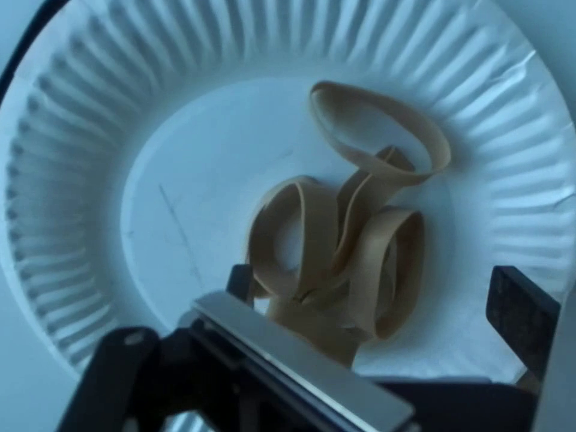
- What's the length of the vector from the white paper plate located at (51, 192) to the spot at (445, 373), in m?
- That's roughly 0.19 m.
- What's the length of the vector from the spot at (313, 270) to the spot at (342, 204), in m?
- That's roughly 0.03 m.
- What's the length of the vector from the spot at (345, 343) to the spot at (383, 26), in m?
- That's roughly 0.12 m.
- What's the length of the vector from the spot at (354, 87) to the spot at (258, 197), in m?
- That's roughly 0.06 m.
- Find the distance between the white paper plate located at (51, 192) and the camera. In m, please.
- About 0.18 m.
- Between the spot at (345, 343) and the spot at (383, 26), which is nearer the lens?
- Should be the spot at (383, 26).
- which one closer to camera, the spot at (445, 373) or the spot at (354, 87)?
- the spot at (354, 87)
